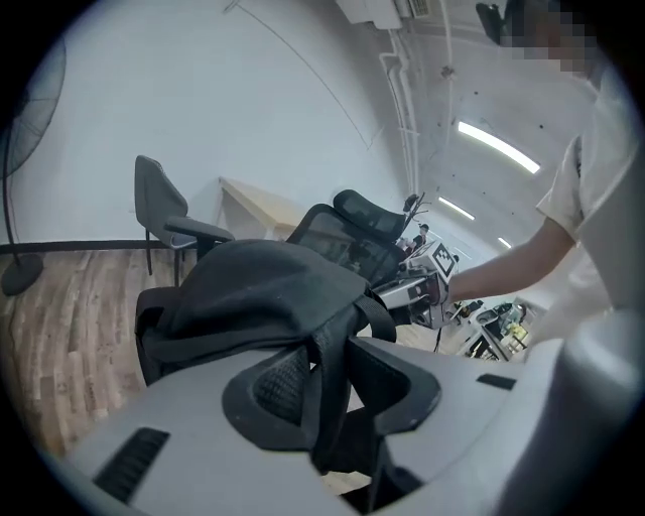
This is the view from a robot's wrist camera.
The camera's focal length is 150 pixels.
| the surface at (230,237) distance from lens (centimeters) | 50.3 |
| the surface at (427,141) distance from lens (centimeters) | 260.7 |
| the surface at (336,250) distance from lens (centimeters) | 63.6 |
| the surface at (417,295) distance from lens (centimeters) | 22.0 |
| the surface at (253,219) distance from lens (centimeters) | 160.8 |
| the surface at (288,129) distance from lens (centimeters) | 123.7 |
